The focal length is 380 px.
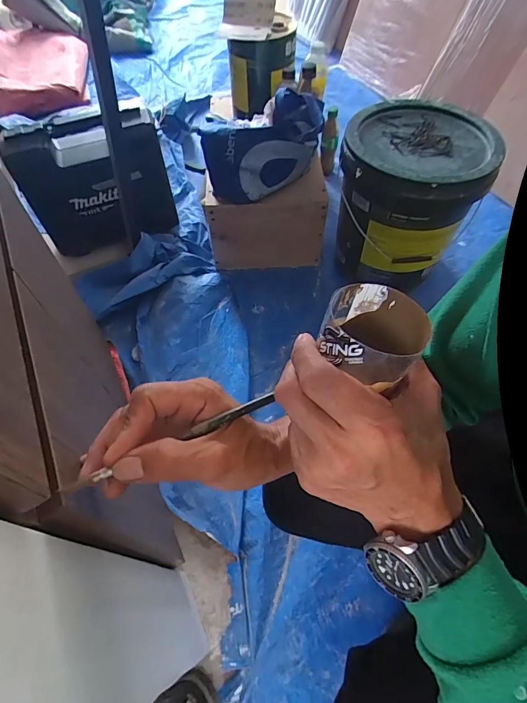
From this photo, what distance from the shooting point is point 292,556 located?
0.64 m

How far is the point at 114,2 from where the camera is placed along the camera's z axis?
1788mm

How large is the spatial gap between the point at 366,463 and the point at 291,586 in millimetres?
518

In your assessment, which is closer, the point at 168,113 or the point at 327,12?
the point at 168,113

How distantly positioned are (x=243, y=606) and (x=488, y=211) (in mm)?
1150

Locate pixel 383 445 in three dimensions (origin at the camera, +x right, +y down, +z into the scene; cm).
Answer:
(6.4, 5.0, 20.4)

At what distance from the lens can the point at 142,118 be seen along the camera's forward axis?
2.794 ft

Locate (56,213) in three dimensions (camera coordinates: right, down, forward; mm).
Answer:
(-494, -328, 908)

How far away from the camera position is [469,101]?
1.13 metres

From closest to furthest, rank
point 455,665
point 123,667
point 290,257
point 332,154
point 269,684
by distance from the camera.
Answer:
point 455,665
point 123,667
point 269,684
point 290,257
point 332,154

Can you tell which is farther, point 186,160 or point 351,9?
point 351,9

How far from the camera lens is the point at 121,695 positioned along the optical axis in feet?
0.82

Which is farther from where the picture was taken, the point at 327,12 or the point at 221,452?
the point at 327,12

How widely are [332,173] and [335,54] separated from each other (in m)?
0.85

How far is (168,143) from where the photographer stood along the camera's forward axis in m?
1.23

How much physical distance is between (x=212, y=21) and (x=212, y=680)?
2.56 meters

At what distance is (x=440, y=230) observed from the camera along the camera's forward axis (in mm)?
795

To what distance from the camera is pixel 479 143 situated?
761 millimetres

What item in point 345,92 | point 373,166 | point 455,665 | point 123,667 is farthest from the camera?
point 345,92

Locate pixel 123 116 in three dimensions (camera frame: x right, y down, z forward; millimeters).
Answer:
(-294, -496, 802)

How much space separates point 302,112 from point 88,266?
66.4 centimetres

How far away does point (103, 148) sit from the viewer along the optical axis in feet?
2.75

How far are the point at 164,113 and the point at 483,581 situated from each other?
1.46m
